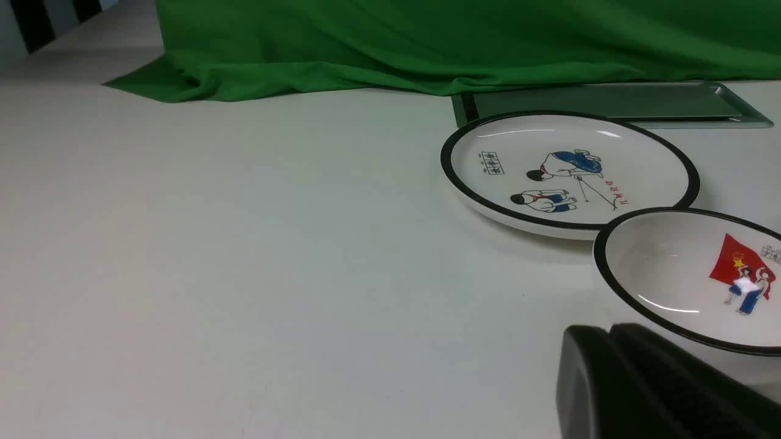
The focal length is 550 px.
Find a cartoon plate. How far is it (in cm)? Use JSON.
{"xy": [551, 169], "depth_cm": 46.2}
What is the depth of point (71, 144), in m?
0.531
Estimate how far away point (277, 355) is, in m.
0.310
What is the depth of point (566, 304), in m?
0.340
